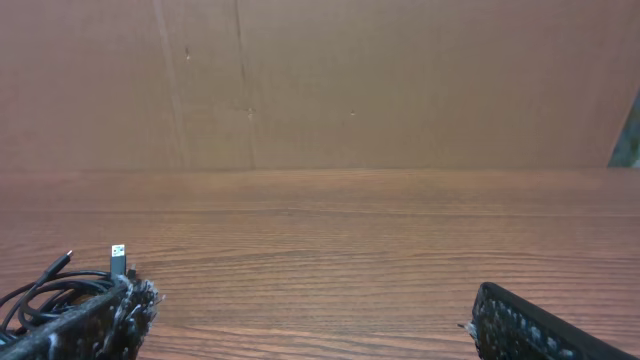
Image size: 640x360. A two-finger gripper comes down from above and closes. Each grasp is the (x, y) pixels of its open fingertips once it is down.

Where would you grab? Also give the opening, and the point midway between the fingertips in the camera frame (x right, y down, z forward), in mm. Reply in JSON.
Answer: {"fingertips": [[51, 287], [81, 283]], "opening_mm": 30, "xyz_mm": [-266, 113, 340]}

